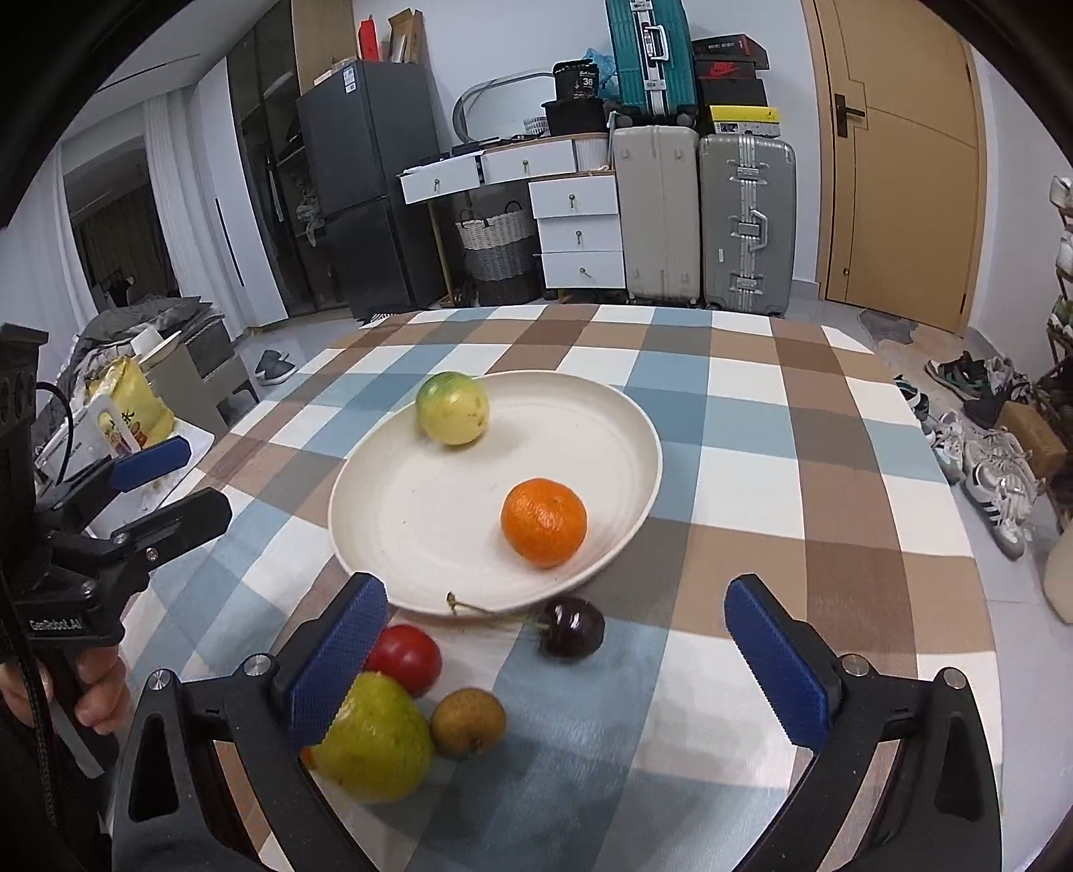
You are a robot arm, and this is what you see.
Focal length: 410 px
(1) If the ratio of the length of the dark cherry at (x=572, y=628) to the length of the yellow-green round fruit at (x=451, y=408) were reported as greater than 1, would that be an error? Return JSON.
Solution: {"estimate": "yes"}
(2) If someone viewed this photo upside down, would the dark cherry at (x=572, y=628) look lower than the yellow-green round fruit at (x=451, y=408) to them? Return JSON.
Solution: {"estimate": "no"}
(3) Suppose someone at the camera is told the dark cherry at (x=572, y=628) is rightward of the green pear at (x=373, y=745). Were they told the truth? Return JSON.
Solution: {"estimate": "yes"}
(4) Does the right half of the photo contain more or less of the green pear at (x=373, y=745) than the left half? Return JSON.
Solution: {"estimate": "less"}
